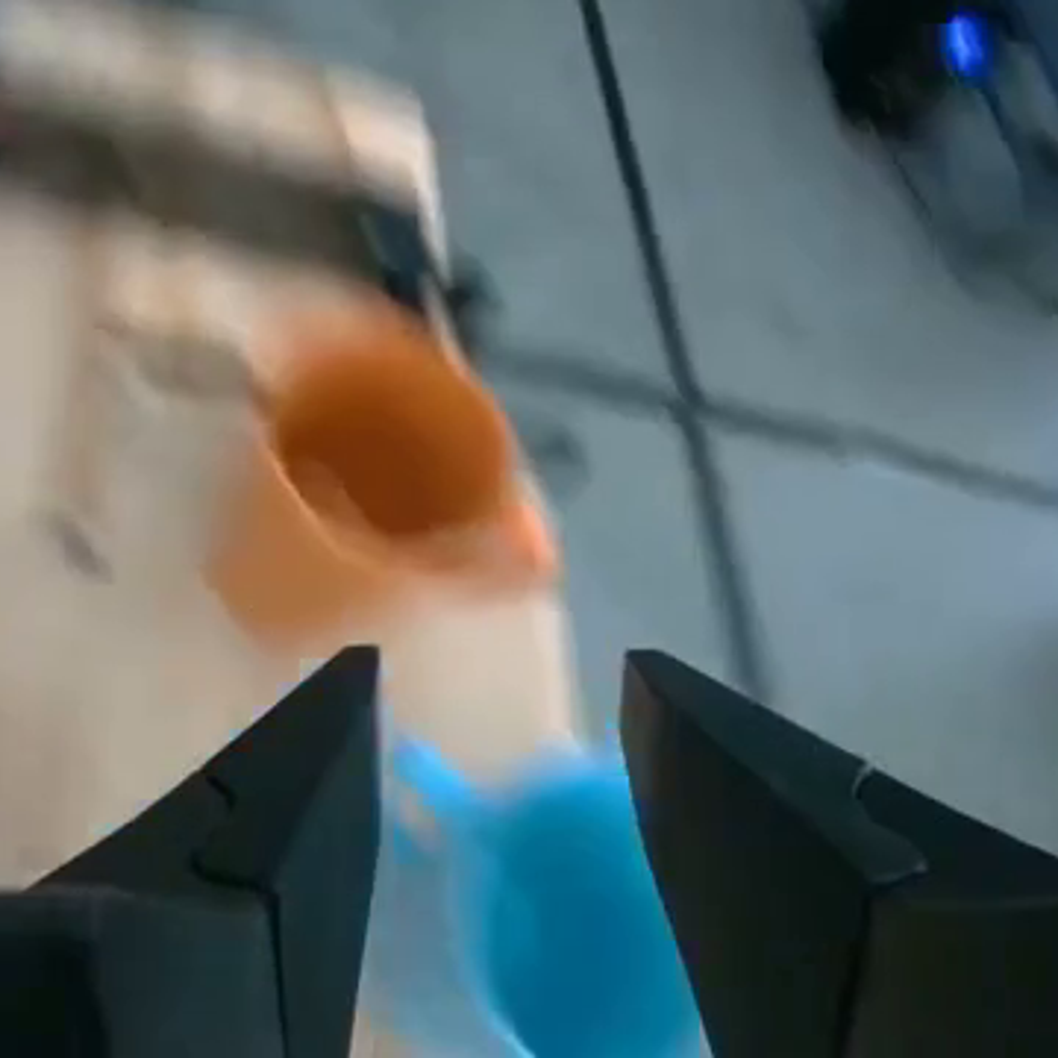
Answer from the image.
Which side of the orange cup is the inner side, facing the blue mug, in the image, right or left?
Right.
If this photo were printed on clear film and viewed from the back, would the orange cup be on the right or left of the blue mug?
Right.
